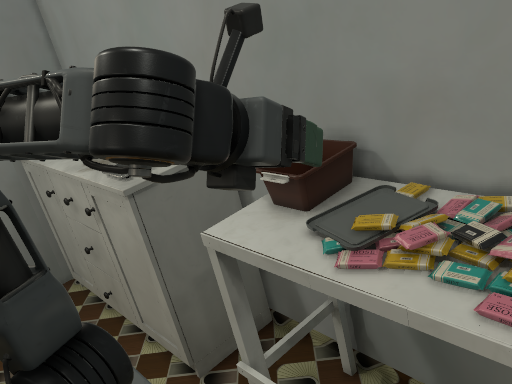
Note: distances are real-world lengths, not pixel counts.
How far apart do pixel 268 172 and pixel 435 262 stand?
0.46m

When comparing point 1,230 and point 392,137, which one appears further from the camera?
point 392,137

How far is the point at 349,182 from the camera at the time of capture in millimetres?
1221

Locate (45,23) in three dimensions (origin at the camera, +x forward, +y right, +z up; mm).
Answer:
(2447, -1093, 875)

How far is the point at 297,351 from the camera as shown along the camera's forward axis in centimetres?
178.2

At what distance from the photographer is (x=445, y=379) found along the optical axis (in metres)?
1.37

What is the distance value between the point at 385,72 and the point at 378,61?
3.0 centimetres

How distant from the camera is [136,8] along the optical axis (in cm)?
174.6

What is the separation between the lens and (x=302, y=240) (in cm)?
101.4

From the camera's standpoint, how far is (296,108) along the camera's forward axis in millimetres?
1349

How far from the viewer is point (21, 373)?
55.9 centimetres

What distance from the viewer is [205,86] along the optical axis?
35.3 centimetres

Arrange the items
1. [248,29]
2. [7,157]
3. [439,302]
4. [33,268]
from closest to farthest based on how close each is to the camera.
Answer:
[248,29]
[7,157]
[33,268]
[439,302]

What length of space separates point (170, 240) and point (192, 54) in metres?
0.64

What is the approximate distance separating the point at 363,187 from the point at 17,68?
201.6 cm

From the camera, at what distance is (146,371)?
6.149 feet

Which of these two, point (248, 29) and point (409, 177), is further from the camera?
point (409, 177)

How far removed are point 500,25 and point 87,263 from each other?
1.95 metres

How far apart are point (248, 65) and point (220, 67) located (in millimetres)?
1065

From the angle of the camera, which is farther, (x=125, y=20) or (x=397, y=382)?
(x=125, y=20)

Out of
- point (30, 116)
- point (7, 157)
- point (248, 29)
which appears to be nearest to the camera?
point (30, 116)

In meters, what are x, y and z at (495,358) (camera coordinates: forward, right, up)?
(0.653, 0.332, -0.231)

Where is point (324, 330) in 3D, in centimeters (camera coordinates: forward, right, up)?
(173.2, 25.2, -50.9)
